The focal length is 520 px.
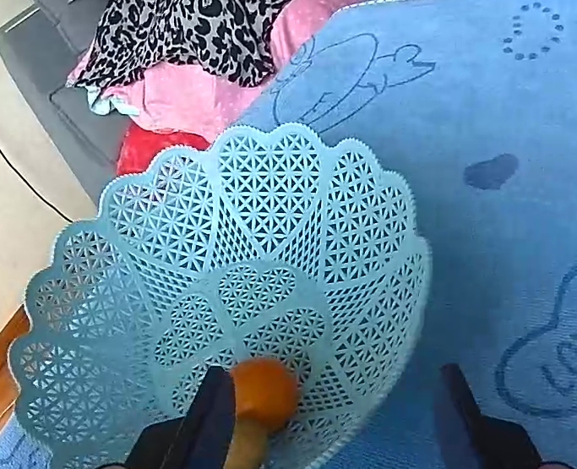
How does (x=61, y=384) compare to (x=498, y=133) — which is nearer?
(x=61, y=384)

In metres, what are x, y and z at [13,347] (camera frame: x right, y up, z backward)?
(-0.145, -0.058, -0.241)

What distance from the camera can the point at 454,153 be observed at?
12.39 inches

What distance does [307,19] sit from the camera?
1.021 meters

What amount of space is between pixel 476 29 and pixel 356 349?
0.306m

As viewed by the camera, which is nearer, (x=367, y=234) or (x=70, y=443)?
(x=70, y=443)

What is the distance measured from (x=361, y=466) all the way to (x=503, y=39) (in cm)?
34.4

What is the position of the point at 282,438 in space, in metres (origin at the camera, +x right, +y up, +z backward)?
(-0.004, -0.087, -0.211)

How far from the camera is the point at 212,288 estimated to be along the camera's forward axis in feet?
0.989

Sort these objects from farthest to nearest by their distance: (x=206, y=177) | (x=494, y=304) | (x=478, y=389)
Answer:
(x=206, y=177), (x=494, y=304), (x=478, y=389)

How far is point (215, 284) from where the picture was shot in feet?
0.995

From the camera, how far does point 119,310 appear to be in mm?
296

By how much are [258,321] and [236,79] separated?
3.066ft

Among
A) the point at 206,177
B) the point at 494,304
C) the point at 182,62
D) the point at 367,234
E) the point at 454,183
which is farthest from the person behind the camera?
the point at 182,62

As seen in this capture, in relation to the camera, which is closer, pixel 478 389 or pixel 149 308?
pixel 478 389

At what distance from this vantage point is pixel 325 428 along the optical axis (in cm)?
20.4

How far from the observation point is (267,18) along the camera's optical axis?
103.7cm

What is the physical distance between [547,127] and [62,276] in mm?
312

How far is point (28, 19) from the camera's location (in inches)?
58.41

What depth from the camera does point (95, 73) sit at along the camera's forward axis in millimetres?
1480

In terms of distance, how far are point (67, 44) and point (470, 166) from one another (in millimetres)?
1641

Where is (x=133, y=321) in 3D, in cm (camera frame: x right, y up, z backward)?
(-9.2, -5.1, -29.5)

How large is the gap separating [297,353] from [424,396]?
69 mm
